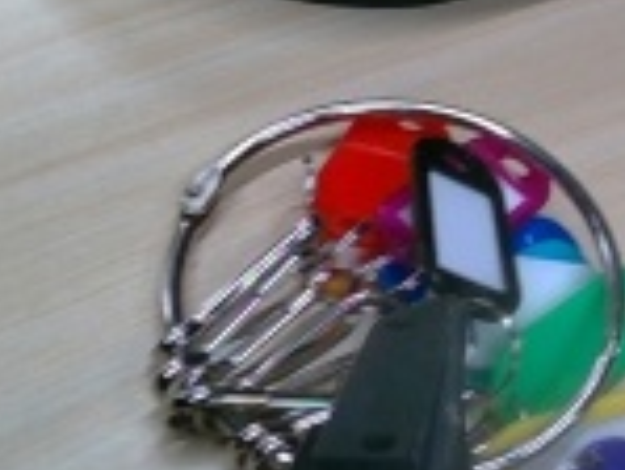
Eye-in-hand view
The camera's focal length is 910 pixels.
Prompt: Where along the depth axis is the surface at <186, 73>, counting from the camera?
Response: In this image, the depth of the surface at <186, 73> is roughly 20.5 cm.

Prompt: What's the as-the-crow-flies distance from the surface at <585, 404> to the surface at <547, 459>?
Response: The vector from the surface at <585, 404> to the surface at <547, 459> has a length of 1.2 cm.

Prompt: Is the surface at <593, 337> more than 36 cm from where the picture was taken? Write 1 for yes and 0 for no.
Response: 0

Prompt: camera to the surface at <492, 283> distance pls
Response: The photo places the surface at <492, 283> at a depth of 16.0 cm.

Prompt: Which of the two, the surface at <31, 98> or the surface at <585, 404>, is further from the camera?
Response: Of the surface at <31, 98> and the surface at <585, 404>, the more distant from the viewpoint is the surface at <31, 98>.

